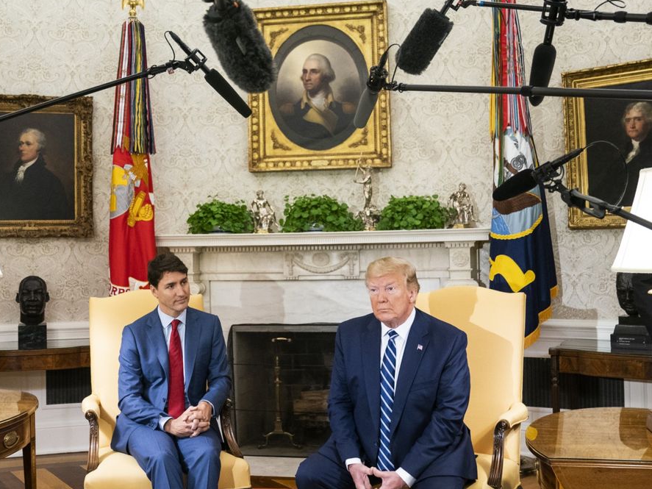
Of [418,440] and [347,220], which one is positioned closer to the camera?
[418,440]

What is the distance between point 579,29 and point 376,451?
152 inches

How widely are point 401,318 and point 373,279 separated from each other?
22cm

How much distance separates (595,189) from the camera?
5332 mm

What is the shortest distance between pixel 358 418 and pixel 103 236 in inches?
139

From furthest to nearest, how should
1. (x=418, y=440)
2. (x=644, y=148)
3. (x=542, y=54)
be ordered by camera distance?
(x=644, y=148)
(x=418, y=440)
(x=542, y=54)

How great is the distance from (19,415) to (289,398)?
8.28 ft

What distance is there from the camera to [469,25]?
5691mm

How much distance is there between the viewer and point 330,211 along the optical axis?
5354 millimetres

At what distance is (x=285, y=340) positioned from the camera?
5.51 m

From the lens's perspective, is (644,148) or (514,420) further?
(644,148)

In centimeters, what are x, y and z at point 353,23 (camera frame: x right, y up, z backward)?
(22, 179, -576)

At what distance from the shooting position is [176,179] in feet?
19.6

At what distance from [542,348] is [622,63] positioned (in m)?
2.20

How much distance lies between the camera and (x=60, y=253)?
5.80 m

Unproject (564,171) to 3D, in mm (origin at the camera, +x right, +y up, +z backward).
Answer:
(1821, 555, -5479)

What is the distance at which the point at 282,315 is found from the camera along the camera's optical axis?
5.55 m

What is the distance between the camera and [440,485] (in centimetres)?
281

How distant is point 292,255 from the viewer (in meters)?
5.50

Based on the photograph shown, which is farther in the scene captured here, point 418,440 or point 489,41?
point 489,41

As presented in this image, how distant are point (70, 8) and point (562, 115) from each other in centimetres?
409

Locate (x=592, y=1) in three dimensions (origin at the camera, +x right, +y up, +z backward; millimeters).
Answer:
(1993, 1824, -5398)

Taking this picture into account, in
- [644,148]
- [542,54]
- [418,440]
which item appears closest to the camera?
[542,54]
